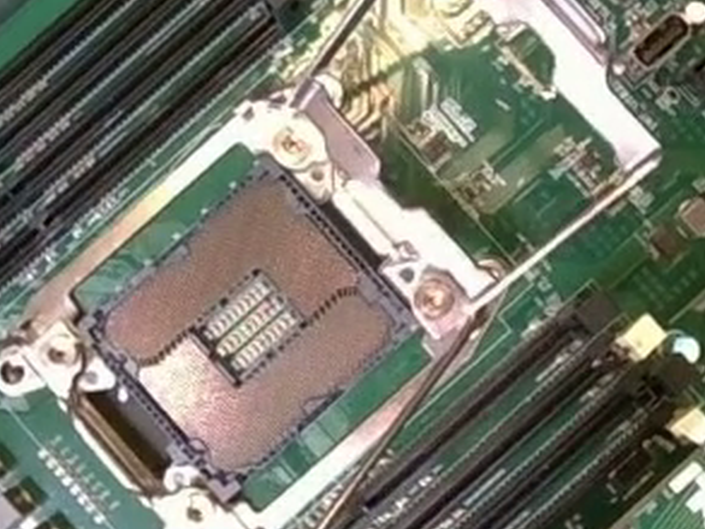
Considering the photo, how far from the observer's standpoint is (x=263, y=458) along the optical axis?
0.21m

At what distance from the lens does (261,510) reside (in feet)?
0.70

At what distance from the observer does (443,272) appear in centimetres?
20.6

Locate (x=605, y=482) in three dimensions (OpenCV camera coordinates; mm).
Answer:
(53, 46, 198)

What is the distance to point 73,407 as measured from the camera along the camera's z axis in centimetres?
21.2

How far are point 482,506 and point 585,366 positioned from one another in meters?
0.04

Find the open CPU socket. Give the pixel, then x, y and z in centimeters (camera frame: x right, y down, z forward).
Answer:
(246,328), at (-2.4, 1.4, 21.5)

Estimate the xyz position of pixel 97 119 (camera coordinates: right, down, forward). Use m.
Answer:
(-0.058, -0.033, 0.216)

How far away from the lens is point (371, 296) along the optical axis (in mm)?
211

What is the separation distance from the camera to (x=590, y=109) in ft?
0.54

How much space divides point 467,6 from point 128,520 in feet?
0.46

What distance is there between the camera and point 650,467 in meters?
0.19

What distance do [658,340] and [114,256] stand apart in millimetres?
121

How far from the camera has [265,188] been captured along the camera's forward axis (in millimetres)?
214
